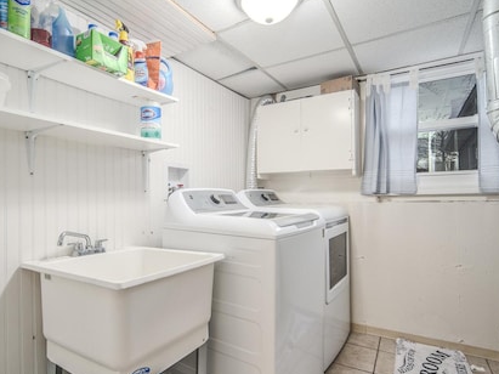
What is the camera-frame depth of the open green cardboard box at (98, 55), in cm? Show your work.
Edge pixels: (75, 38), (128, 63)
Physical size parallel to the image plane ~ 26.4 cm
Size in the image = sqrt((128 - 75)**2 + (63 - 38)**2) = 59 px
Focal length ~ 290 px
Distance from the camera = focal length * physical size / size in the image = 290 * 26.4 / 59 = 129.8 cm
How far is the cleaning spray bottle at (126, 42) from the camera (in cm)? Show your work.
Edge pixels: (121, 20), (131, 80)
Physical size parallel to the image plane ~ 32.1 cm
Size in the image = sqrt((131 - 121)**2 + (80 - 20)**2) = 61 px
Distance from the camera = focal length * physical size / size in the image = 290 * 32.1 / 61 = 152.6 cm
